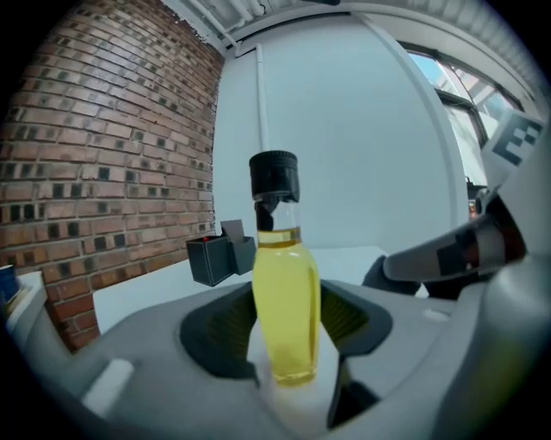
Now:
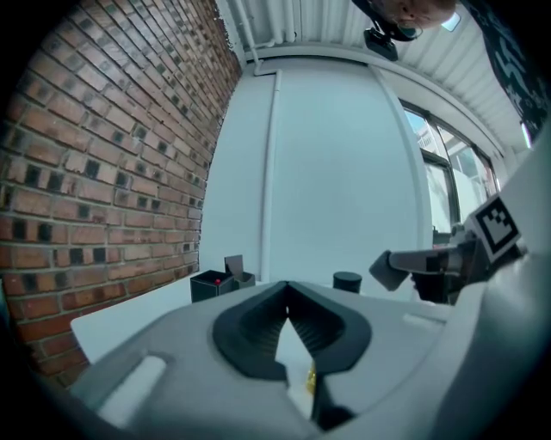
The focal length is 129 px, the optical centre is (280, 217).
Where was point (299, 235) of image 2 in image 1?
[305, 196]
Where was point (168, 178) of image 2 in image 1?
[172, 167]
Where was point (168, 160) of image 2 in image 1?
[169, 152]
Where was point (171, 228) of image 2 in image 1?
[184, 211]
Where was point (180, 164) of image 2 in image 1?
[181, 153]
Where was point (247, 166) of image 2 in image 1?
[244, 140]
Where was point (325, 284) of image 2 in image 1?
[341, 248]
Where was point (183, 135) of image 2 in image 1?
[179, 128]
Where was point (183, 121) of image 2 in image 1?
[176, 116]
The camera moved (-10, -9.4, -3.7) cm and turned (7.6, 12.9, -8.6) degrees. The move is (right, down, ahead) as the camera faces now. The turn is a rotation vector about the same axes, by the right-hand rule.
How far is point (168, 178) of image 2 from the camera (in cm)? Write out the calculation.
Same point in image 1: (172, 167)
Lens distortion: too large to triangulate
Estimated depth ≈ 43.3 cm
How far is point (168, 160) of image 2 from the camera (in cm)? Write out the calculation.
Same point in image 1: (169, 152)
Lens distortion: too large to triangulate
Estimated depth ≈ 41.4 cm
